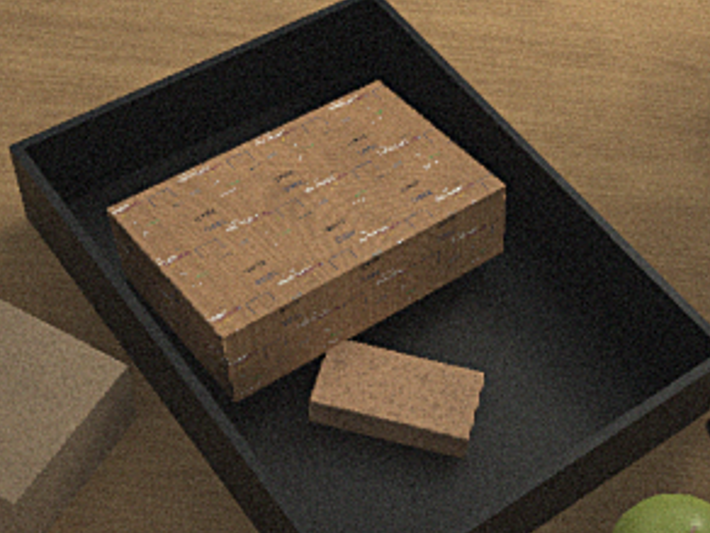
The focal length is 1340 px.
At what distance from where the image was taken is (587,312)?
3.102ft

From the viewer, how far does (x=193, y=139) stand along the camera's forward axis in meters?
1.020

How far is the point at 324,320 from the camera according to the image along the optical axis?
864mm

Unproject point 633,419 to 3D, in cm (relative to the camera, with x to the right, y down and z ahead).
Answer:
(17.0, 9.4, 80.9)

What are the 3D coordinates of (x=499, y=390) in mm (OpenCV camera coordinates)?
(98, 84, 903)

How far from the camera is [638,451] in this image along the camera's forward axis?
2.833ft

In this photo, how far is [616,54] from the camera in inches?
43.65

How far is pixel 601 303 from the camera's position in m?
0.943

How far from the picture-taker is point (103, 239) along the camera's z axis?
38.06 inches

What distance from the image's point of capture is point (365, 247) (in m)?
0.863

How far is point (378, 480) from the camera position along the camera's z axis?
2.818ft
